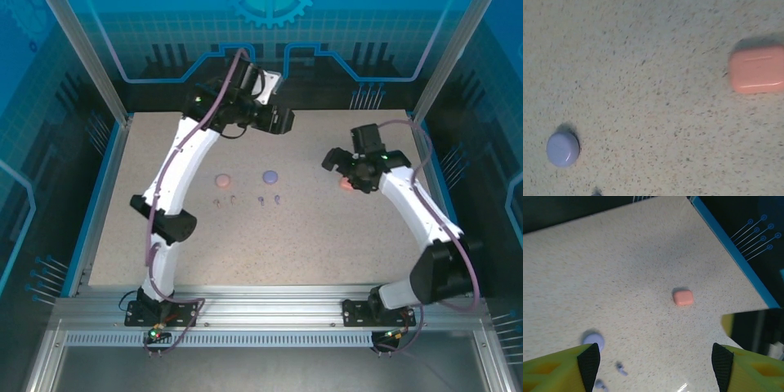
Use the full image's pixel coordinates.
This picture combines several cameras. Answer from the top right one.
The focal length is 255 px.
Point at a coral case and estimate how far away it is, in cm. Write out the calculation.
Position in the image: (760, 69)
Endpoints: (759, 46), (762, 92)
Span in the image = sqrt((762 - 759)**2 + (92 - 46)**2) = 46 px
Actual span ~ 4.3 cm
Distance = focal length * actual span / span in the image = 255 * 4.3 / 46 = 23.8 cm
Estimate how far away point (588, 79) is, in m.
0.343
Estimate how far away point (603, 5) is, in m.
0.334
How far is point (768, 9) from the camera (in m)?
0.253
